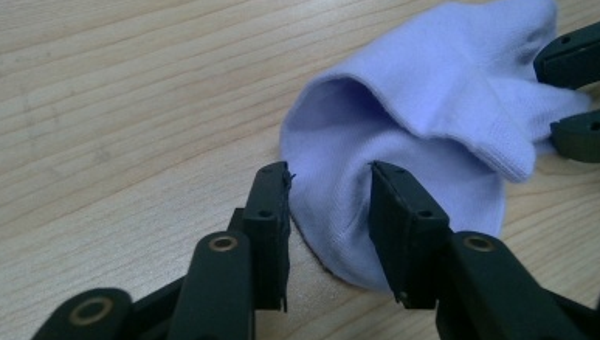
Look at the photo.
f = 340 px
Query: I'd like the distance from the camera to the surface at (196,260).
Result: Around 6.3 centimeters.
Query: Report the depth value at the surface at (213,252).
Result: Around 6.5 centimeters.
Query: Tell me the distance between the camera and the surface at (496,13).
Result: Around 13.7 centimeters.
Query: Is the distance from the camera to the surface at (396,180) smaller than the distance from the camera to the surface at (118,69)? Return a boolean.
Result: True
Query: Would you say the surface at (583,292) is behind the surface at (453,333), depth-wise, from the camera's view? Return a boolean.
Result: True
